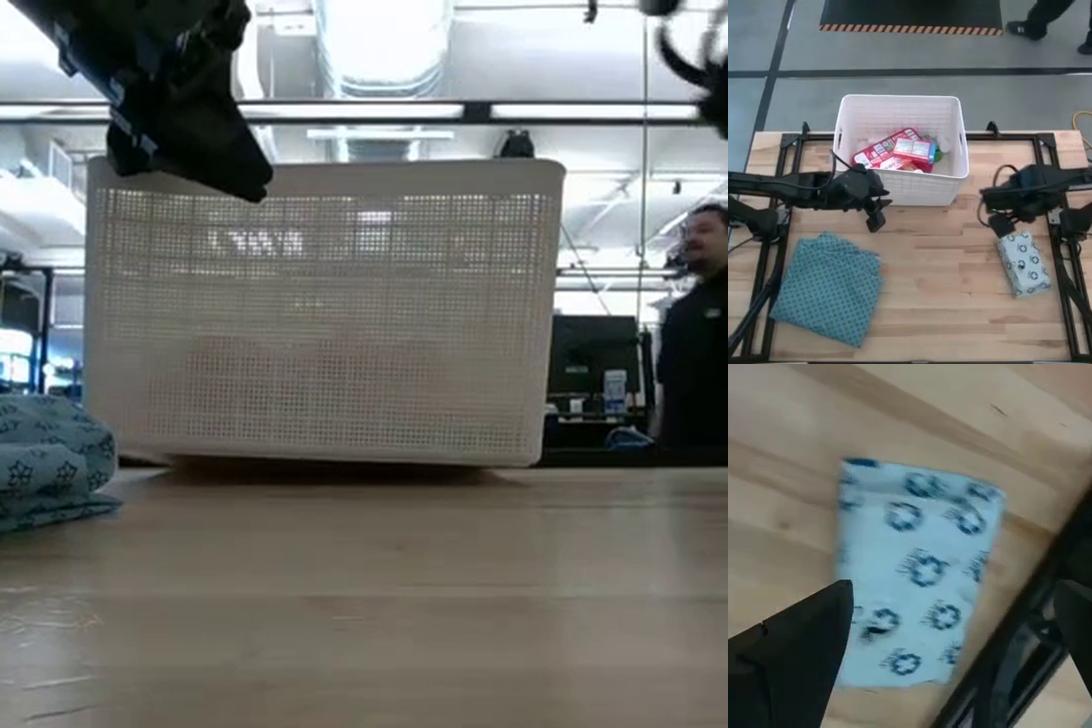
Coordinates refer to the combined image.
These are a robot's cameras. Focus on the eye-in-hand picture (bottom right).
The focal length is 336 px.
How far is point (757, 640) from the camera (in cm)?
6.5
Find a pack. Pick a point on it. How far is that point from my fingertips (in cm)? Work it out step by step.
Where the fingertips would meet: at (964, 600), depth: about 10.9 cm
Pack: at (912, 584), depth: about 23.6 cm
Ahead = object depth - fingertip depth = 23.6 - 10.9 = 12.7 cm
Right of the fingertips: about -2.4 cm
Down from the fingertips: about 1.0 cm
Straight-line distance = sqrt(ahead^2 + right^2 + down^2) = sqrt(12.7^2 + (-2.4)^2 + 1.0^2) = 13.0 cm
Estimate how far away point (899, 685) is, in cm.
27.5
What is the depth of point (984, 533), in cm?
23.4
